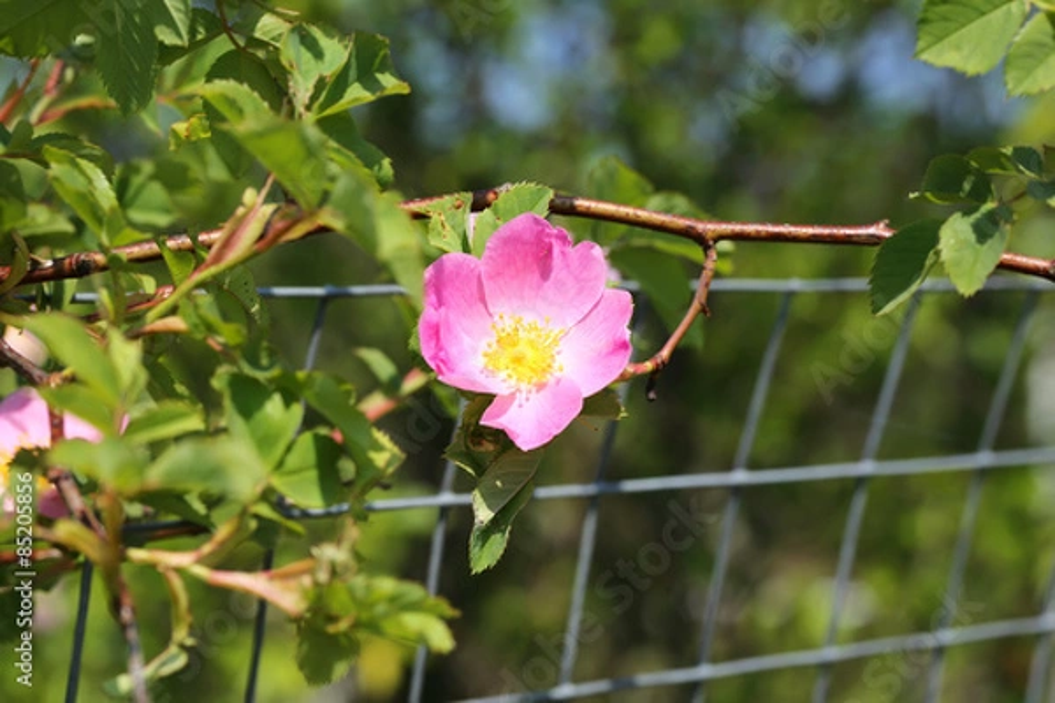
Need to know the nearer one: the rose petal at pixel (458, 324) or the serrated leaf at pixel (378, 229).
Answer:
That would be the serrated leaf.
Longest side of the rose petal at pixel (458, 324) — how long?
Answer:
Best guess, 2.8 cm.
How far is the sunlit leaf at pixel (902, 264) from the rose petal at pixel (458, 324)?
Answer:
Approximately 10.1 cm.
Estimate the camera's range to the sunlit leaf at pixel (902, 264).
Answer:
Somewhere near 40.8 cm.
